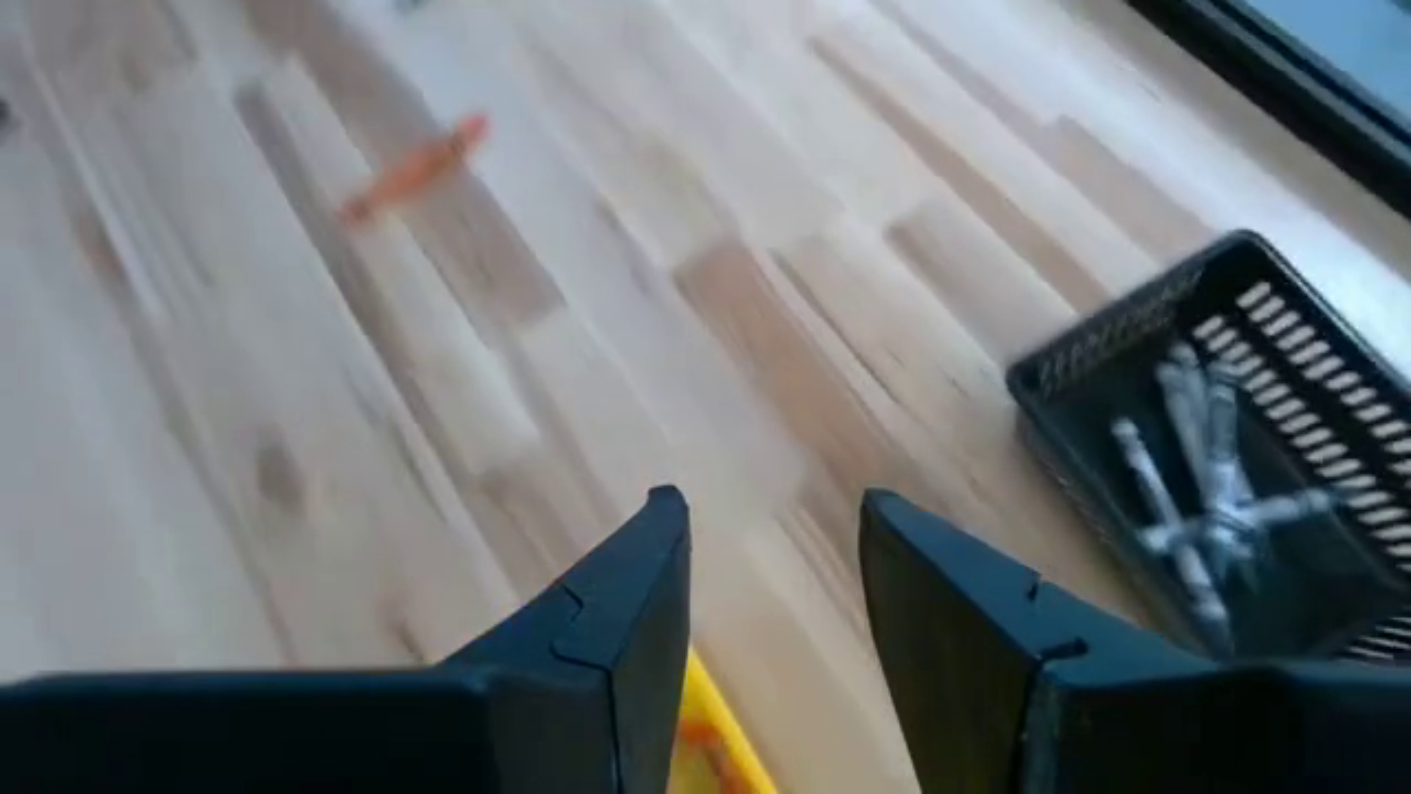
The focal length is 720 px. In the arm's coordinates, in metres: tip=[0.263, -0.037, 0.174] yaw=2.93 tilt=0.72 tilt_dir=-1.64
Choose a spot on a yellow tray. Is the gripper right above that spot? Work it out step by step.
Yellow tray: at (708, 748)
Going straight down, the gripper lands at: (803, 604)
Gap right in the picture ~ -0.037 m
Gap up in the picture ~ -0.052 m
Picture right, in the arm's axes = (cos(yaw), sin(yaw)) = (cos(2.93), sin(2.93)) = (-0.978, 0.210)
Picture up, in the arm's axes = (-sin(yaw), cos(yaw)) = (-0.210, -0.978)
Move = gap right * picture right + gap up * picture up = -0.037 * (-0.978, 0.210) + (-0.052) * (-0.210, -0.978) = (0.047, 0.043) m
Goal = tip + move = (0.263, -0.037) + (0.047, 0.043) = (0.310, 0.006) m
Length of the move = sqrt(0.047**2 + 0.043**2) = 0.064 m
Lined up (within 0.02 m)? 0.064 >= 0.02, so no
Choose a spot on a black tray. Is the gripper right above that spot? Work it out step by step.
Black tray: at (1231, 301)
Going straight down, the gripper lands at: (803, 604)
Gap right in the picture ~ 0.170 m
Gap up in the picture ~ 0.109 m
Picture right, in the arm's axes = (cos(yaw), sin(yaw)) = (cos(2.93), sin(2.93)) = (-0.978, 0.210)
Picture up, in the arm's axes = (-sin(yaw), cos(yaw)) = (-0.210, -0.978)
Move = gap right * picture right + gap up * picture up = 0.170 * (-0.978, 0.210) + 0.109 * (-0.210, -0.978) = (-0.189, -0.071) m
Goal = tip + move = (0.263, -0.037) + (-0.189, -0.071) = (0.074, -0.108) m
Length of the move = sqrt((-0.189)**2 + (-0.071)**2) = 0.202 m
Lined up (within 0.02 m)? 0.202 >= 0.02, so no
